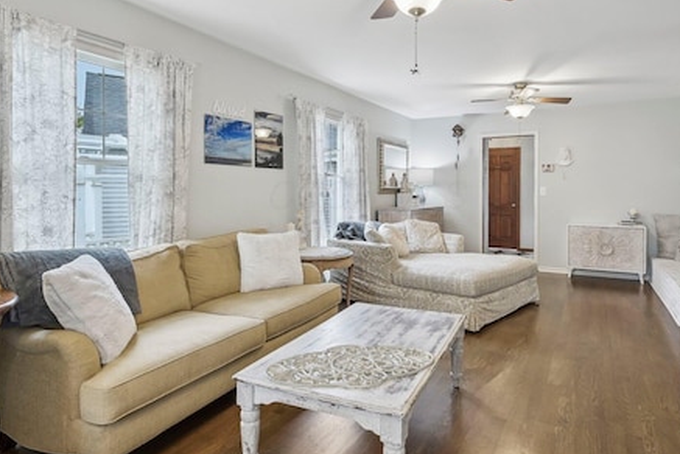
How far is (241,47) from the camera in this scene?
370cm

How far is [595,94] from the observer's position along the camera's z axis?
5097mm

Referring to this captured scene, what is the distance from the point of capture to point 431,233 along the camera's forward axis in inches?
203

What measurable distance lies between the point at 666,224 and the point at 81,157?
6389mm

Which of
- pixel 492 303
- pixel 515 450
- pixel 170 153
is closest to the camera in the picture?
pixel 515 450

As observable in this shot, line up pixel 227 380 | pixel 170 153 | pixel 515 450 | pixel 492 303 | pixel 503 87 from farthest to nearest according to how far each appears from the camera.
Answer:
pixel 503 87 > pixel 492 303 > pixel 170 153 > pixel 227 380 > pixel 515 450

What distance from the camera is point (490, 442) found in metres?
2.15

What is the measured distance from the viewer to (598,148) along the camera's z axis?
5845 mm

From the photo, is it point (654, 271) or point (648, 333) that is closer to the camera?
point (648, 333)

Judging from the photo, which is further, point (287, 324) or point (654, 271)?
point (654, 271)

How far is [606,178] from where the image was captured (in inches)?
230

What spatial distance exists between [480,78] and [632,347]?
9.49ft

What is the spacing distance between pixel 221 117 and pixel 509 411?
2993mm

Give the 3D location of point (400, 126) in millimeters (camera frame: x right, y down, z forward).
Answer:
(1000, -1649, 6830)

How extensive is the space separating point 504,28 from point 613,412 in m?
2.61

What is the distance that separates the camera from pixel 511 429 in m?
2.25

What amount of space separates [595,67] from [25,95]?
15.0 feet

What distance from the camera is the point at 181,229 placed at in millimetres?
3250

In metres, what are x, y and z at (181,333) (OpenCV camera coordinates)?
(-0.82, 0.55, 2.38)

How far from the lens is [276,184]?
4263 millimetres

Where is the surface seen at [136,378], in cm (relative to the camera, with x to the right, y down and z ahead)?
(-86, 63, 194)

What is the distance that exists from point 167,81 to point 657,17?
11.5 feet

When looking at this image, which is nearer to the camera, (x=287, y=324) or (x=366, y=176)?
(x=287, y=324)
